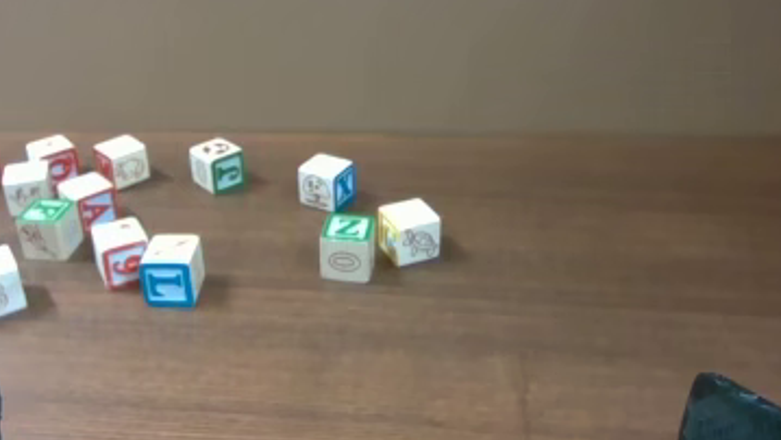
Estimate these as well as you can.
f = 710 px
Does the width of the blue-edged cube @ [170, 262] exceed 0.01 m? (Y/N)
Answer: Y
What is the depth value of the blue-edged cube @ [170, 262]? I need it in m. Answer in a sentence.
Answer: I'd say 0.409 m.
